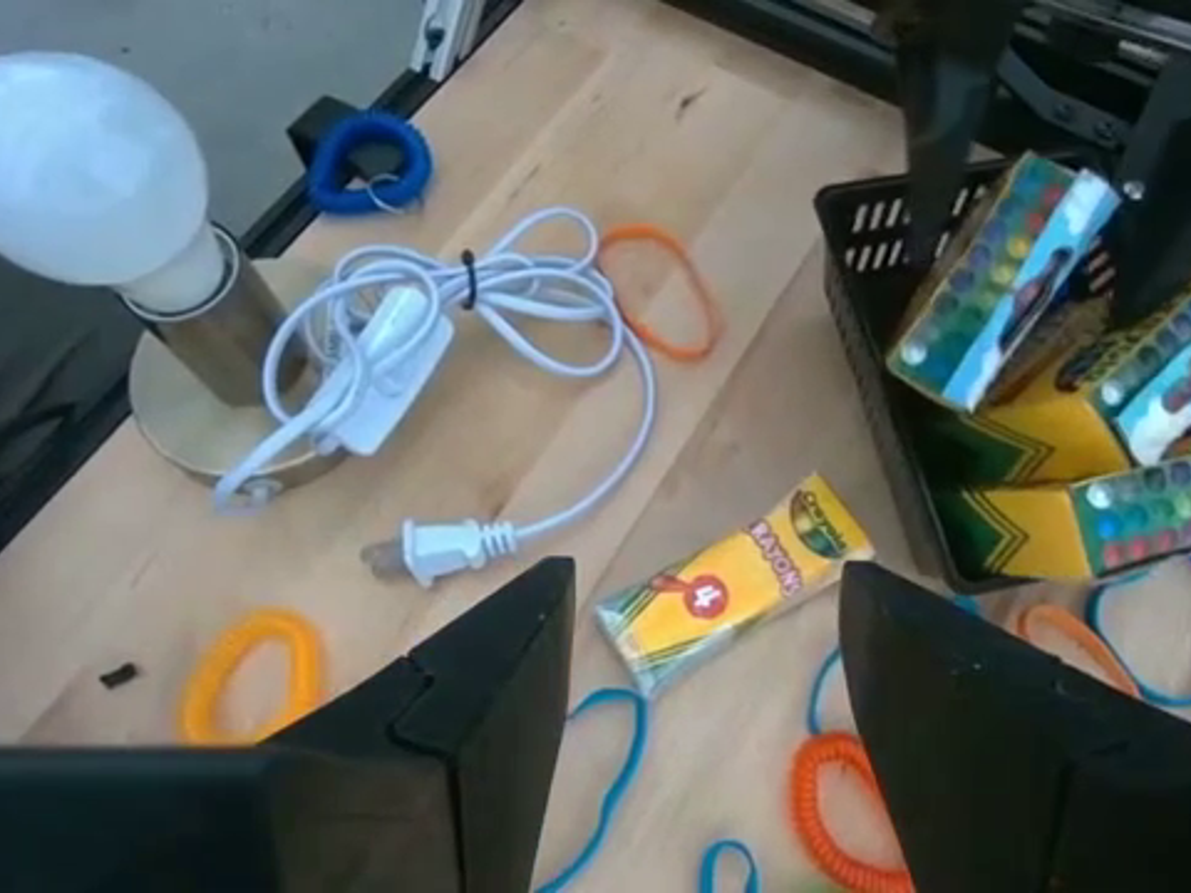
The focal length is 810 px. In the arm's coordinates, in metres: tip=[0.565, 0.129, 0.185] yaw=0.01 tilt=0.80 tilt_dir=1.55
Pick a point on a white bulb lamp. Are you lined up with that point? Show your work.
White bulb lamp: at (70, 162)
Going straight down, the gripper lands at: (660, 733)
Offset right in the image ≈ -0.150 m
Offset up in the image ≈ 0.117 m
Image right, in the arm's axes = (cos(yaw), sin(yaw)) = (cos(0.01), sin(0.01)) = (1.000, 0.010)
Image up, in the arm's axes = (-sin(yaw), cos(yaw)) = (-0.010, 1.000)
Move = offset right × image right + offset up × image up = -0.150 × (1.000, 0.010) + 0.117 × (-0.010, 1.000) = (-0.151, 0.116) m
Target = tip + move = (0.565, 0.129) + (-0.151, 0.116) = (0.414, 0.245) m
Length of the move = √((-0.151)² + 0.116²) = 0.190 m
Lined up (within 0.02 m)? 0.190 ≥ 0.02, so no
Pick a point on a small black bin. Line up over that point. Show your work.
Small black bin: at (901, 460)
Going straight down, the gripper lands at: (660, 733)
Offset right in the image ≈ 0.079 m
Offset up in the image ≈ 0.081 m
Image right, in the arm's axes = (cos(yaw), sin(yaw)) = (cos(0.01), sin(0.01)) = (1.000, 0.010)
Image up, in the arm's axes = (-sin(yaw), cos(yaw)) = (-0.010, 1.000)
Move = offset right × image right + offset up × image up = 0.079 × (1.000, 0.010) + 0.081 × (-0.010, 1.000) = (0.078, 0.082) m
Target = tip + move = (0.565, 0.129) + (0.078, 0.082) = (0.643, 0.211) m
Length of the move = √(0.078² + 0.082²) = 0.113 m
Lined up to begin with (within 0.02 m)? 0.113 ≥ 0.02, so no
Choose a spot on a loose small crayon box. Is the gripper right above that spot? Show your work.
Loose small crayon box: at (733, 584)
Going straight down, the gripper lands at: (660, 733)
Offset right in the image ≈ 0.023 m
Offset up in the image ≈ 0.047 m
Image right, in the arm's axes = (cos(yaw), sin(yaw)) = (cos(0.01), sin(0.01)) = (1.000, 0.010)
Image up, in the arm's axes = (-sin(yaw), cos(yaw)) = (-0.010, 1.000)
Move = offset right × image right + offset up × image up = 0.023 × (1.000, 0.010) + 0.047 × (-0.010, 1.000) = (0.023, 0.047) m
Target = tip + move = (0.565, 0.129) + (0.023, 0.047) = (0.588, 0.176) m
Length of the move = √(0.023² + 0.047²) = 0.052 m
Lined up (within 0.02 m)? 0.052 ≥ 0.02, so no
